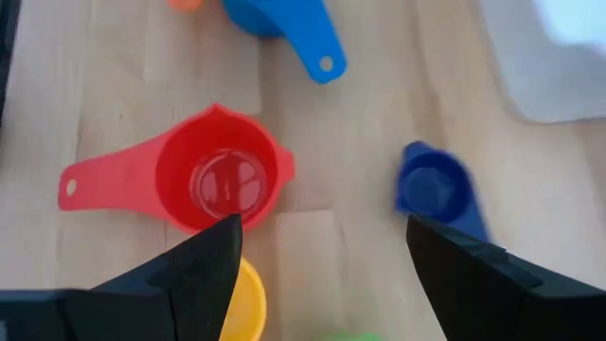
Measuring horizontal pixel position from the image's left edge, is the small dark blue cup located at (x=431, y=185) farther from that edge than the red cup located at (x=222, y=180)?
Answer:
Yes
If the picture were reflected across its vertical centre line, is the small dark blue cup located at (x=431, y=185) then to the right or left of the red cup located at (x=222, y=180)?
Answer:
Left
